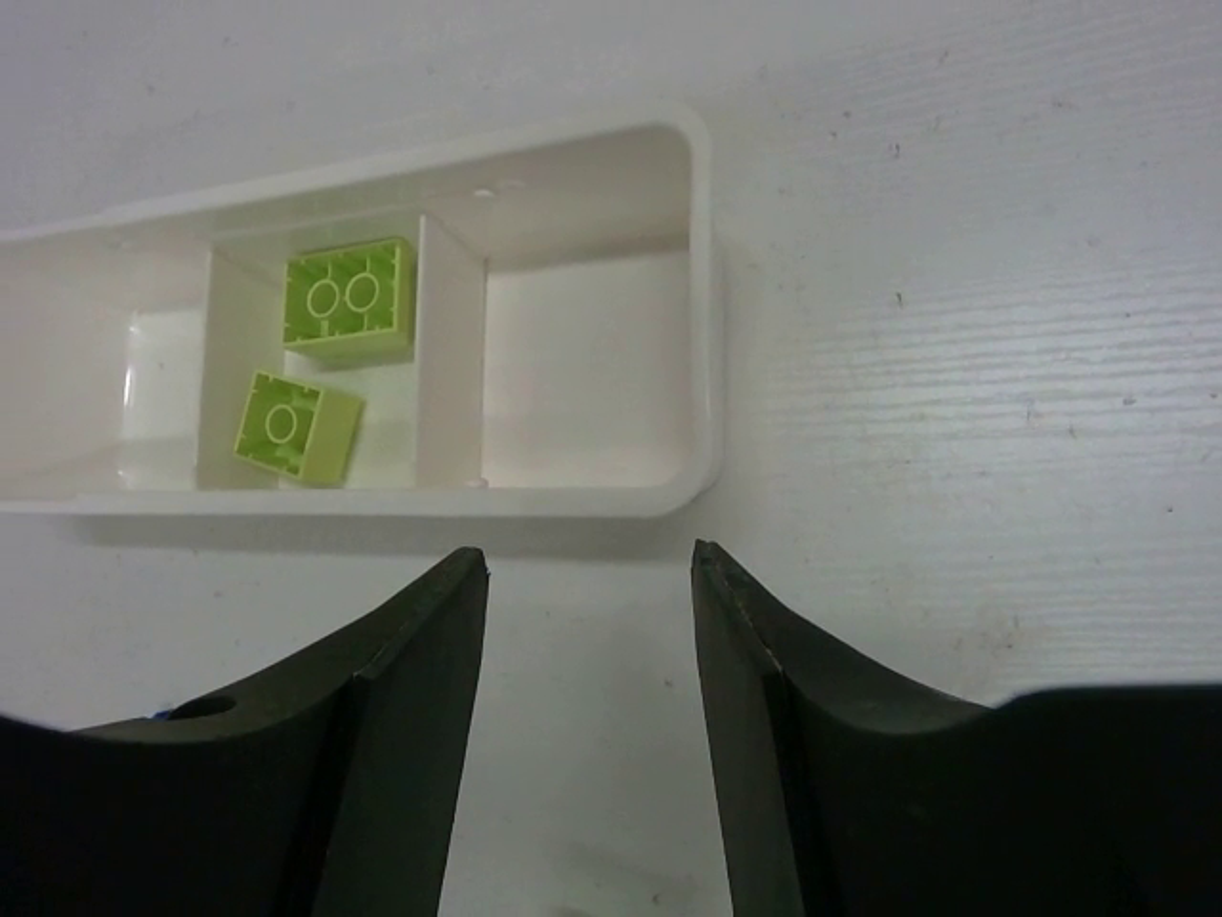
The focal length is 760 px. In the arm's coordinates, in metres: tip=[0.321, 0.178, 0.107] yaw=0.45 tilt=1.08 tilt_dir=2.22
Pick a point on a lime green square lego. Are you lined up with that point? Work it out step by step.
Lime green square lego: at (298, 428)
Going straight down, the gripper lands at: (699, 570)
Error right in the picture ≈ -0.127 m
Error up in the picture ≈ 0.049 m
Picture right, in the arm's axes = (cos(yaw), sin(yaw)) = (cos(0.45), sin(0.45)) = (0.900, 0.435)
Picture up, in the arm's axes = (-sin(yaw), cos(yaw)) = (-0.435, 0.900)
Move = error right × picture right + error up × picture up = -0.127 × (0.900, 0.435) + 0.049 × (-0.435, 0.900) = (-0.136, -0.011) m
Goal = tip + move = (0.321, 0.178) + (-0.136, -0.011) = (0.185, 0.167) m
Length of the move = √((-0.136)² + (-0.011)²) = 0.136 m
Lined up (within 0.02 m)? 0.136 ≥ 0.02, so no
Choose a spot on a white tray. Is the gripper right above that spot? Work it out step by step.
White tray: at (558, 392)
Going straight down, the gripper lands at: (699, 570)
Error right in the picture ≈ -0.043 m
Error up in the picture ≈ 0.058 m
Picture right, in the arm's axes = (cos(yaw), sin(yaw)) = (cos(0.45), sin(0.45)) = (0.900, 0.435)
Picture up, in the arm's axes = (-sin(yaw), cos(yaw)) = (-0.435, 0.900)
Move = error right × picture right + error up × picture up = -0.043 × (0.900, 0.435) + 0.058 × (-0.435, 0.900) = (-0.064, 0.033) m
Goal = tip + move = (0.321, 0.178) + (-0.064, 0.033) = (0.257, 0.211) m
Length of the move = √((-0.064)² + 0.033²) = 0.072 m
Lined up (within 0.02 m)? 0.072 ≥ 0.02, so no
